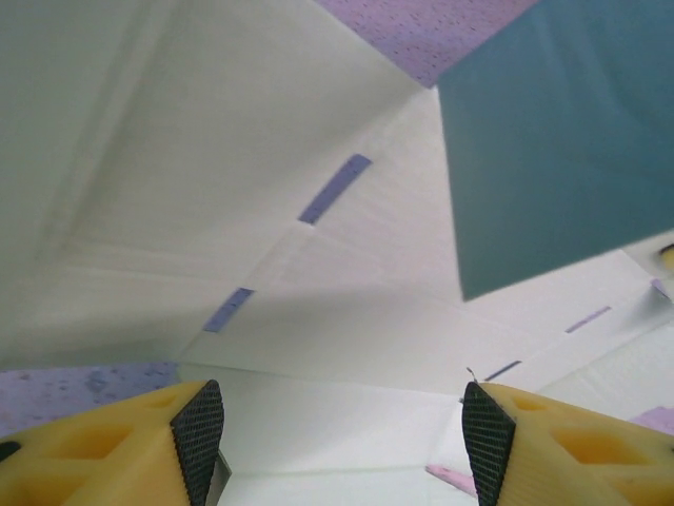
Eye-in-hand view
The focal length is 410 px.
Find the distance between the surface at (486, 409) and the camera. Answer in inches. 3 inches
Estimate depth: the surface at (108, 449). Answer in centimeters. 7 centimeters
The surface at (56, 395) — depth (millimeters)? 168 millimeters
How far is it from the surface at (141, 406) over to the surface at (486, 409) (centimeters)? 7 centimeters
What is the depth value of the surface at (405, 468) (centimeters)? 20 centimeters
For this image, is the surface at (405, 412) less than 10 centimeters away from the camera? Nope
